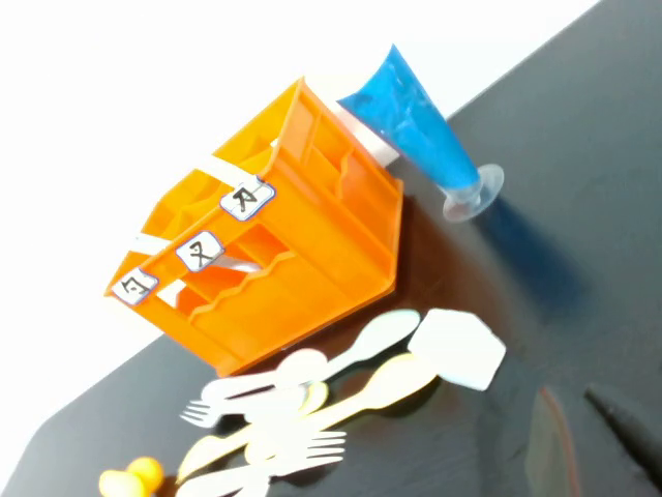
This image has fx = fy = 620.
**Question:** Depth of the point at 361,185 from the viewer?
Options: 40.0 centimetres | 23.4 centimetres
**Answer:** 40.0 centimetres

**Question:** Of the holder @ 291,260 and the point at 194,421, which is a longer way from the camera?
Options: the holder @ 291,260 | the point at 194,421
**Answer:** the point at 194,421

**Question:** What is the depth value of the point at 261,310?
Options: 72.4 centimetres | 40.4 centimetres
**Answer:** 40.4 centimetres

**Question:** How long would a straight line from the point at 361,185 to the holder @ 291,260 be?
Options: 4.5 centimetres | 7.3 centimetres
**Answer:** 7.3 centimetres

**Question:** The point at 584,55 vs the point at 494,356: how much deeper into the scene is the first?
Options: 10.6 centimetres | 5.4 centimetres
**Answer:** 10.6 centimetres

**Question:** From the camera, how far is the point at 574,82?
Options: 9.0 centimetres | 38.7 centimetres | 80.2 centimetres | 18.7 centimetres
**Answer:** 38.7 centimetres

**Question:** What's the distance from my viewpoint to the point at 410,27?
Options: 46.5 centimetres | 95.4 centimetres
**Answer:** 46.5 centimetres

**Question:** need distance the point at 194,421 to the point at 574,82
Options: 70.8 centimetres | 34.7 centimetres
**Answer:** 34.7 centimetres

